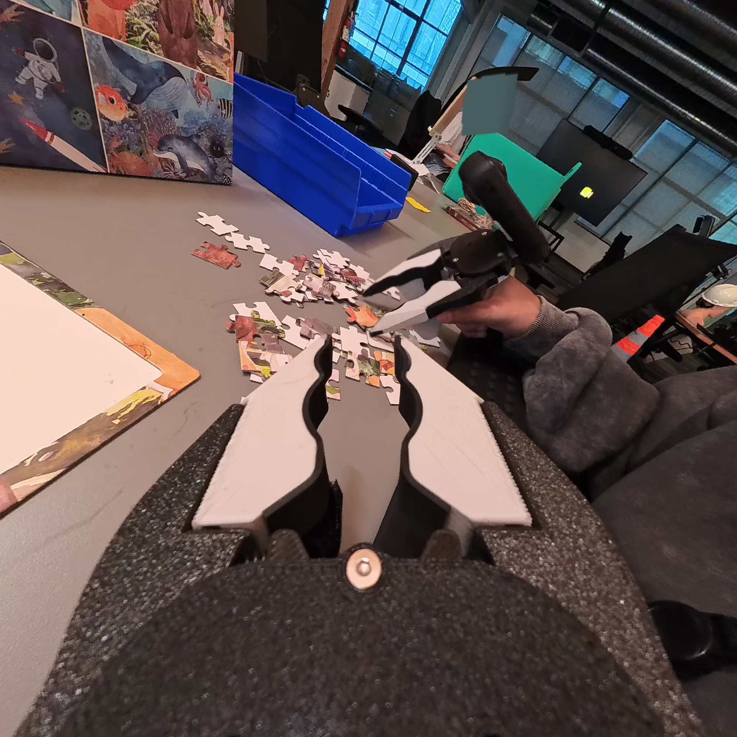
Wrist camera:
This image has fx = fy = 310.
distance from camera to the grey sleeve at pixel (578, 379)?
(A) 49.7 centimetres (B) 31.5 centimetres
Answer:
B
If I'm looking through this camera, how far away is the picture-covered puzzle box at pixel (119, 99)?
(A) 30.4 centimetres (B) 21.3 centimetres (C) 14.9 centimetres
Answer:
A
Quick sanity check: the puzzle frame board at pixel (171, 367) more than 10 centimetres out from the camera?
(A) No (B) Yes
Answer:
B
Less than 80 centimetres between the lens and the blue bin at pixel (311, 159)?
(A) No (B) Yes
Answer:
B
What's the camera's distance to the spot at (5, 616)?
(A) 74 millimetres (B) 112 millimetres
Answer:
B
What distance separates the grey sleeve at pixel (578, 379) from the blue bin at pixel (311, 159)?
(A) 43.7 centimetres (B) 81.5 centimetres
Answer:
A
